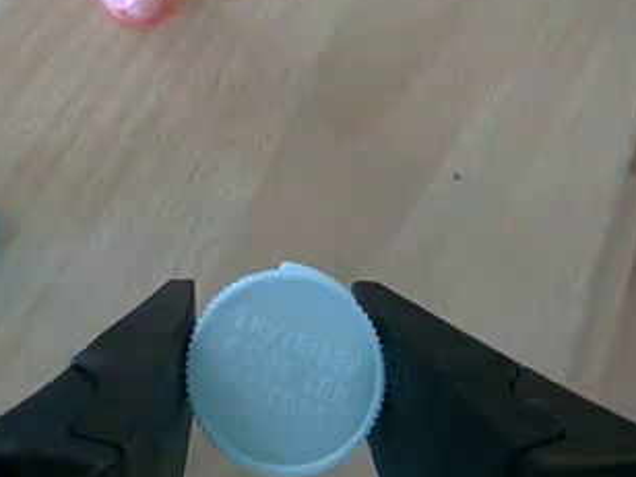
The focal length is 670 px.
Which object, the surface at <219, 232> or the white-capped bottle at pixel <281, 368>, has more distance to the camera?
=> the surface at <219, 232>
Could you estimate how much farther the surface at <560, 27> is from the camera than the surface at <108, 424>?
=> 4.8 inches
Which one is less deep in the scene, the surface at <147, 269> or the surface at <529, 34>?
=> the surface at <147, 269>
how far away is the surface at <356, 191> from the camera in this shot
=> 6.4 inches
